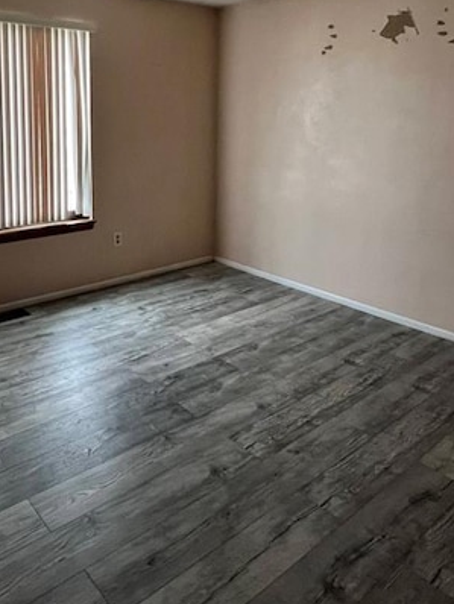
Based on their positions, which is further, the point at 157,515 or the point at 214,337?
the point at 214,337

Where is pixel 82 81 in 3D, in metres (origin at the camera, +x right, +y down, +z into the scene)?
(-1.11, -1.69, 3.40)

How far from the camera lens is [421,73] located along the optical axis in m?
3.10

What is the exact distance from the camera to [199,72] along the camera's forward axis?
4.13 m

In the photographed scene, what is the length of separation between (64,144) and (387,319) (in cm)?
265

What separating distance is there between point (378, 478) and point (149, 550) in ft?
3.06

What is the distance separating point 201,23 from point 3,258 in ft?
8.65

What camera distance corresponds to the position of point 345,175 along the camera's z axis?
370 centimetres

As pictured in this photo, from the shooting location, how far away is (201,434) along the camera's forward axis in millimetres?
2423

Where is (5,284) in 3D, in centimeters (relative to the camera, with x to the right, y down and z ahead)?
(-161, -15, 350)

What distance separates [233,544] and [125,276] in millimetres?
2663

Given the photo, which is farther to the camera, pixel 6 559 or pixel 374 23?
pixel 374 23

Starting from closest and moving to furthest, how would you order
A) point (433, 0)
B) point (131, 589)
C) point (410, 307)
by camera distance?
point (131, 589)
point (433, 0)
point (410, 307)

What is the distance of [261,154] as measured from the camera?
13.8 feet

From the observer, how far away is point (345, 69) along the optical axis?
11.2 feet

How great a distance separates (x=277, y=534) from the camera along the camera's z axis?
1.97 metres

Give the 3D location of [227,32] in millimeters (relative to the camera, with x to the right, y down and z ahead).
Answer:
(16, -2437, 4040)

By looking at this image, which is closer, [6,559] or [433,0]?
[6,559]

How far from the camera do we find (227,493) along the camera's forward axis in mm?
2116

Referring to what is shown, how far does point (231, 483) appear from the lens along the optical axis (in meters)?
2.17

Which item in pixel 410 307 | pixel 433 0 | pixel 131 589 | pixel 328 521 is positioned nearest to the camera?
pixel 131 589

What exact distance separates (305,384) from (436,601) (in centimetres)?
116

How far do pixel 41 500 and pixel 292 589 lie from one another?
897 mm
